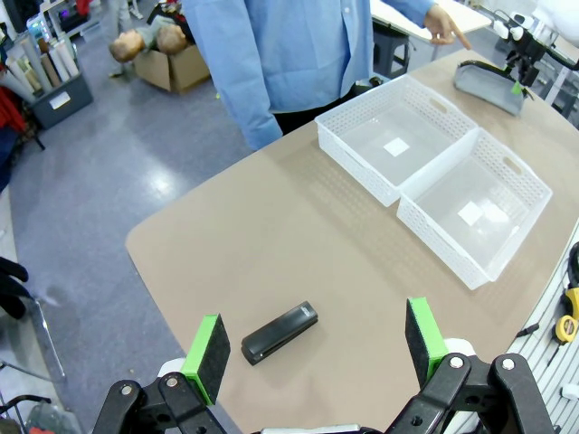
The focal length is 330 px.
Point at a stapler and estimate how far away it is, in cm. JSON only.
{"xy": [279, 332], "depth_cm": 43.3}
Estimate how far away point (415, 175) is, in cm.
52.7
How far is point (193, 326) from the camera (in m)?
0.480
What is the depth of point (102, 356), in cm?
125.5
